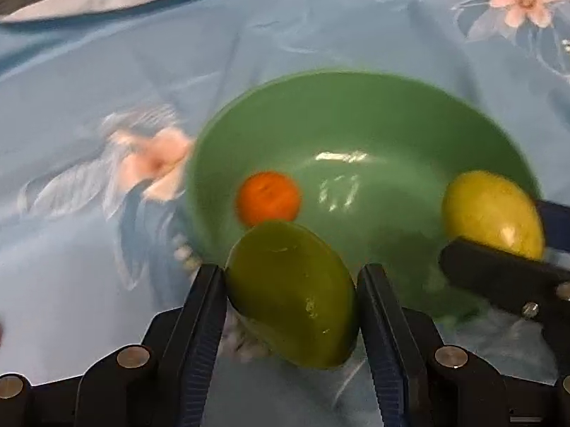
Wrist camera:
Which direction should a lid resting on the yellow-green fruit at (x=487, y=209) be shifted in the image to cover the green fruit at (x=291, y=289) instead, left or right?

left

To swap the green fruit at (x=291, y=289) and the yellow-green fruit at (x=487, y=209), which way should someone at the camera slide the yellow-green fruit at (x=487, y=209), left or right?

left

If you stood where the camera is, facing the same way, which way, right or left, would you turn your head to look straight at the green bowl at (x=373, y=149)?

right

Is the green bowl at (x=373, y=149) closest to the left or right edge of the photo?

right

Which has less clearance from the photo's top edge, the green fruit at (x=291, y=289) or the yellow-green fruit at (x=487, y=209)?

the yellow-green fruit

